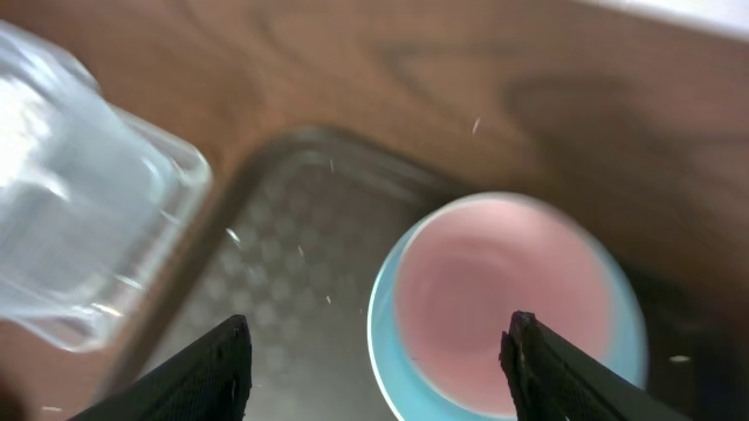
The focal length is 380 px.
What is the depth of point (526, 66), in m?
0.270
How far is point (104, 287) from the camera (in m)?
0.234
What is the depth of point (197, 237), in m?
0.236
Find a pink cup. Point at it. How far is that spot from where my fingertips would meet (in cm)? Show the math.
Where the fingertips would meet: pixel (370, 348), depth ≈ 9.5 cm
Pink cup: pixel (500, 259), depth ≈ 19.3 cm
Forward = object depth − fingertip depth = 19.3 − 9.5 = 9.8 cm
Right of the fingertips ≈ 6.6 cm
Down from the fingertips ≈ -0.9 cm
Total distance = √(forward² + right² + down²) = √(9.8² + 6.6² + (-0.9)²) = 11.8 cm
